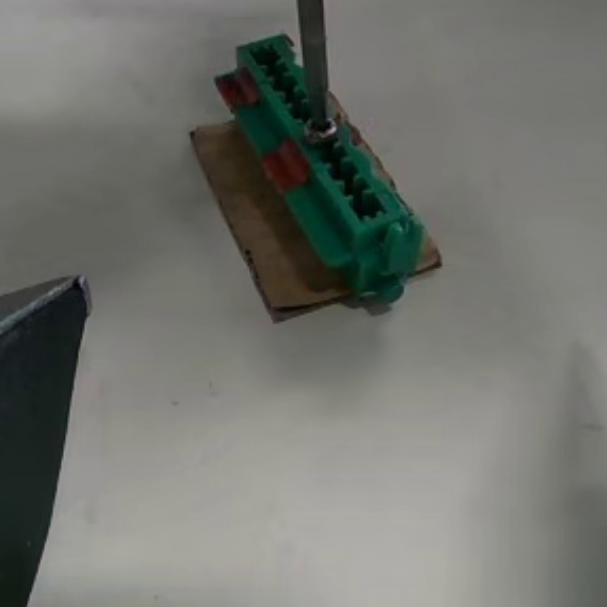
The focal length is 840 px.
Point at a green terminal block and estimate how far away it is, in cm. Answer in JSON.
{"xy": [352, 212], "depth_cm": 10.5}
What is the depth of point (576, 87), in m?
0.151
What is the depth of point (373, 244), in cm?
10.6
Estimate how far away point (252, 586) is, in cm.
9.9
